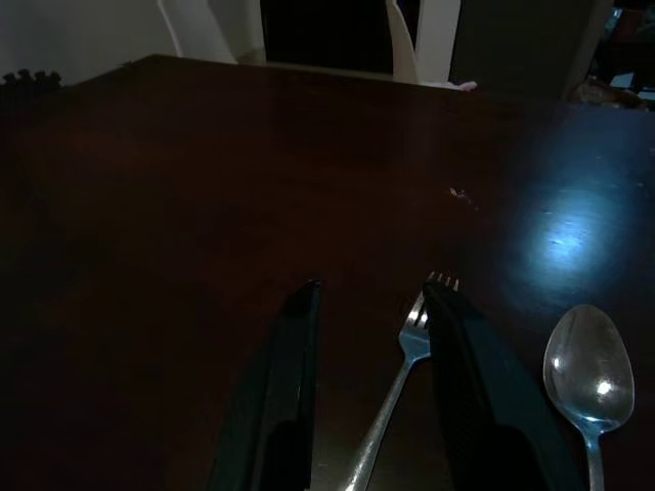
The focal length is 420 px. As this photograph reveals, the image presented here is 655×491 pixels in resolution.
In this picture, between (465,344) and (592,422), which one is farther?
(592,422)

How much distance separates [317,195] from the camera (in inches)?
14.69

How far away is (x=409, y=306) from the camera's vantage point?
0.879 feet

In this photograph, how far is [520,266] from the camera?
29.4 centimetres

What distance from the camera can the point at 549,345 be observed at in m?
0.230

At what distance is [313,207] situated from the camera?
0.360 m

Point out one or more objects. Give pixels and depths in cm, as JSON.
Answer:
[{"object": "silver spoon", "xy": [585, 369], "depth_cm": 21.6}, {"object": "fork", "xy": [408, 348], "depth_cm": 24.0}]

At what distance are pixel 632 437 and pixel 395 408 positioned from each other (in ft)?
0.366

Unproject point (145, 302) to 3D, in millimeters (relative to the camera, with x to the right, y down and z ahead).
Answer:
(-121, 43, 275)

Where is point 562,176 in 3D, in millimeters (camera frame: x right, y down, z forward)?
(223, -58, 390)

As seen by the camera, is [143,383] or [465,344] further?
[143,383]

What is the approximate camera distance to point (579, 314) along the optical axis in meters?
0.236

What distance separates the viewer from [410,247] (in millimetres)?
315

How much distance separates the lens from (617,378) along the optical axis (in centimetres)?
21.2

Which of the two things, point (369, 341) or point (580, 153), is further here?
point (580, 153)

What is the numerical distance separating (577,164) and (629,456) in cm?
30.1

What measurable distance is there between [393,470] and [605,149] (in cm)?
40.7

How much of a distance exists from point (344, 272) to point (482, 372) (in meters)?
0.221
